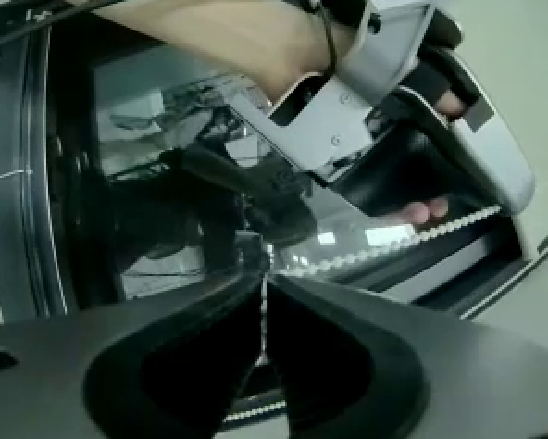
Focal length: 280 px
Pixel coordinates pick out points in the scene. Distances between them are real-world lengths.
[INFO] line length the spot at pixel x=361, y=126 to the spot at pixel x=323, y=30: 2.7 in
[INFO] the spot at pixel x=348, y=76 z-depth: 4.8 in
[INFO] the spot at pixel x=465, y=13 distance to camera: 13.8 in
